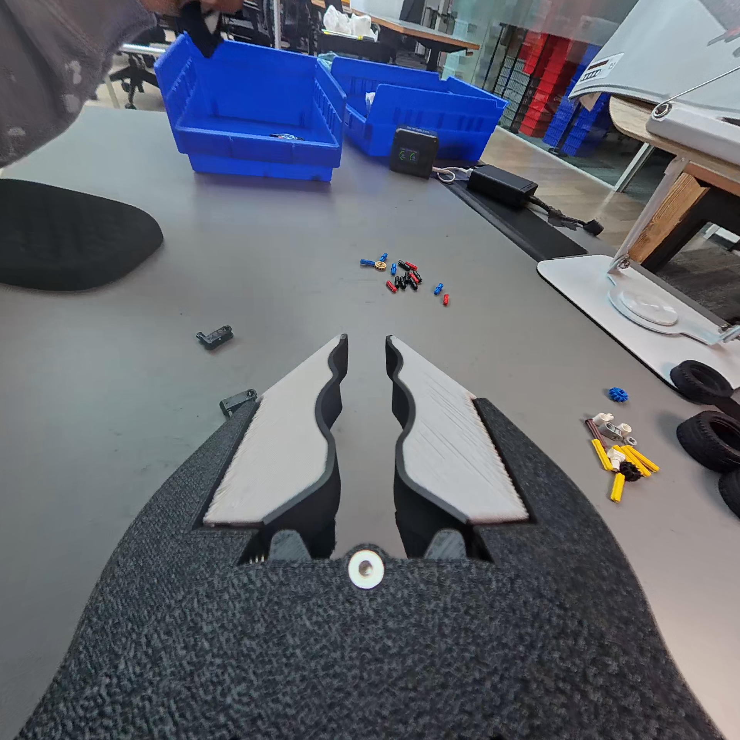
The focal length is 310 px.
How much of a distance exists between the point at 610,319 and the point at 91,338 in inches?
19.00

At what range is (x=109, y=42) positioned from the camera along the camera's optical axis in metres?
0.25

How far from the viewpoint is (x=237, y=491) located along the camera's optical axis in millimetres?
68

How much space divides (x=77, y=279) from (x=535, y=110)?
5618 millimetres

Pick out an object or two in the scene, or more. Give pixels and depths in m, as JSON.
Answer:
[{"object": "blue gear", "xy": [618, 394], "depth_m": 0.265}, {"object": "black rounded housing", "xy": [60, 236], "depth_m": 0.261}]

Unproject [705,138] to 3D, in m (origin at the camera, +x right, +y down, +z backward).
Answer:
(0.273, -0.189, -0.252)

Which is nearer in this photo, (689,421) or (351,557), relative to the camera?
(351,557)

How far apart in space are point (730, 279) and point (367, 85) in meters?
3.05

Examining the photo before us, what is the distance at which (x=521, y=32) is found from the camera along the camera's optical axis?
12.892ft

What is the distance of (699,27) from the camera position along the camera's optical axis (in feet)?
0.87

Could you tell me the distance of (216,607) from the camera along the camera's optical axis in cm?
4.7

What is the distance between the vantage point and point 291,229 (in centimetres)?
36.5

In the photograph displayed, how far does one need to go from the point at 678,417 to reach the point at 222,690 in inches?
14.31

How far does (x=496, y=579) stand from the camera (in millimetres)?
51

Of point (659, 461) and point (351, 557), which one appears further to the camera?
point (659, 461)

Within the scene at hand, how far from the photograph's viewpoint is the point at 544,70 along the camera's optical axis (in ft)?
12.87

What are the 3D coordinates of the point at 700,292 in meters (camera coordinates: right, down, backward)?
(2.151, -0.505, -2.018)
